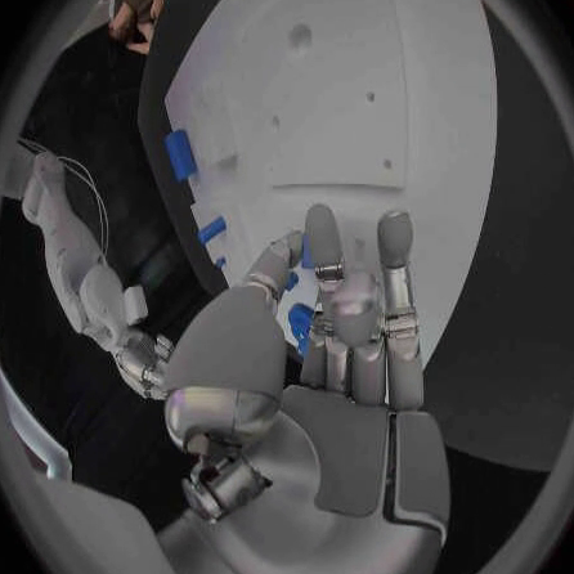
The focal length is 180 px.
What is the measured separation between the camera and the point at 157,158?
35.2cm

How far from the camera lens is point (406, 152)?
6.9 cm

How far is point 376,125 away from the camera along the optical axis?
0.071m

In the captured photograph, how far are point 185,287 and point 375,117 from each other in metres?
1.453

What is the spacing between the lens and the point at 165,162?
0.324m

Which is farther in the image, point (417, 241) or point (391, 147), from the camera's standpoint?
point (417, 241)

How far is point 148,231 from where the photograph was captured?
866mm

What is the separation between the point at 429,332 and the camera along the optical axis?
0.116 m

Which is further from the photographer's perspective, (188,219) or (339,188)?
(188,219)

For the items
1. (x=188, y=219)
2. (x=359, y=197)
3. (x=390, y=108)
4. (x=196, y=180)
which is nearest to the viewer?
(x=390, y=108)

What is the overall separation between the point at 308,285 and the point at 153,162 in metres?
0.561

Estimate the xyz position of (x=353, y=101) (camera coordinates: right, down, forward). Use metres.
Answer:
(0.036, -0.083, 0.071)

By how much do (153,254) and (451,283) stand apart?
4.400 feet

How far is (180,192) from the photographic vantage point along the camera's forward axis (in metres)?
0.334

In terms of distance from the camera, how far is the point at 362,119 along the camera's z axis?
74 mm

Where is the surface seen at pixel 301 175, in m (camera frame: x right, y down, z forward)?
(0.010, -0.066, 0.118)

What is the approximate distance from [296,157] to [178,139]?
19.9 cm

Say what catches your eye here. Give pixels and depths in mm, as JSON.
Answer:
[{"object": "task board", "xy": [409, 121], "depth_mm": 62}]
